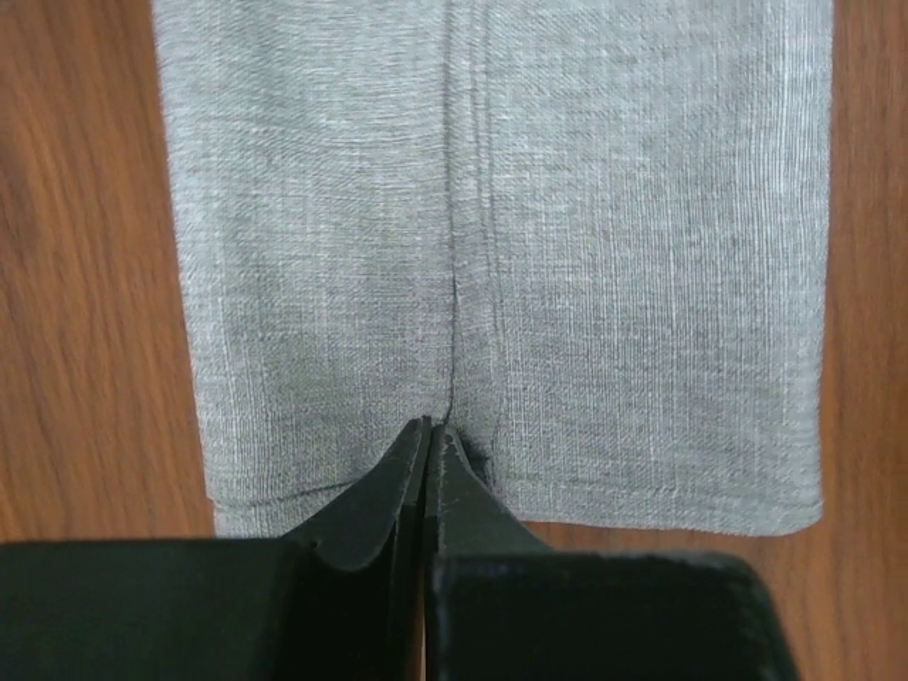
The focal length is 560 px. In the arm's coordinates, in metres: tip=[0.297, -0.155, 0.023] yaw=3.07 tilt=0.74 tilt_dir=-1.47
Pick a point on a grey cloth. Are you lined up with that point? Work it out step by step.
Grey cloth: at (531, 223)
Going straight down, the gripper lands at: (436, 431)
Offset right in the image ≈ 0.025 m
Offset up in the image ≈ 0.056 m
Image right, in the arm's axes = (cos(yaw), sin(yaw)) = (cos(3.07), sin(3.07)) = (-0.997, 0.072)
Image up, in the arm's axes = (-sin(yaw), cos(yaw)) = (-0.072, -0.997)
Move = offset right · image right + offset up · image up = 0.025 · (-0.997, 0.072) + 0.056 · (-0.072, -0.997) = (-0.029, -0.054) m
Goal = tip + move = (0.297, -0.155) + (-0.029, -0.054) = (0.268, -0.209) m
Distance to move = √((-0.029)² + (-0.054)²) = 0.061 m
Lined up (within 0.02 m)? 0.061 ≥ 0.02, so no
